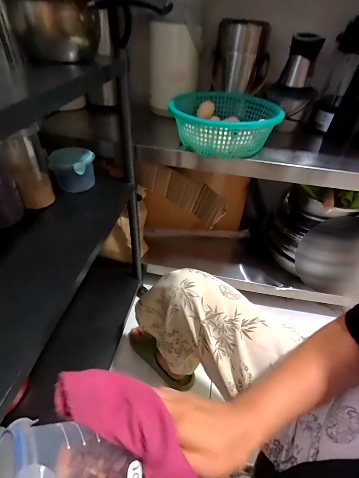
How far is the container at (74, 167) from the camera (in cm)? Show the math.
Endpoints: (49, 168), (93, 168)
Physical span ≈ 11.5 cm
Span in the image = 93 - 49 = 44 px
Focal length ≈ 260 px
Depth = focal length · physical span / span in the image = 260 · 11.5 / 44 = 68.0 cm
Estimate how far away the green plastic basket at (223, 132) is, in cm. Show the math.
Endpoints: (167, 105), (284, 117)
Physical span ≈ 31.4 cm
Span in the image = √((284 - 167)² + (117 - 105)²) = 118 px
Depth = focal length · physical span / span in the image = 260 · 31.4 / 118 = 69.2 cm
